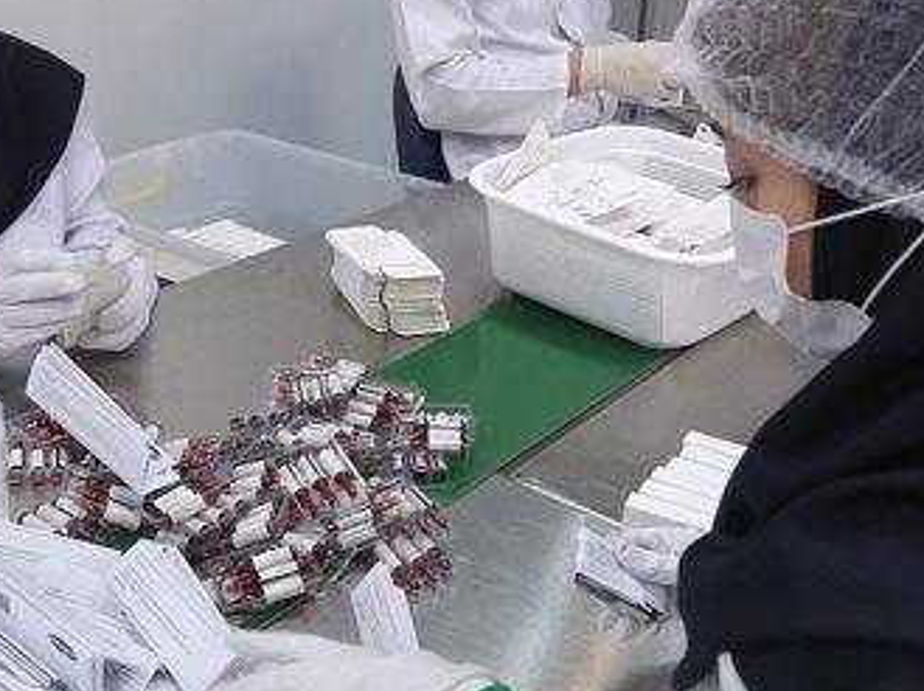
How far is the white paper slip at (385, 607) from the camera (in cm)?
127.5
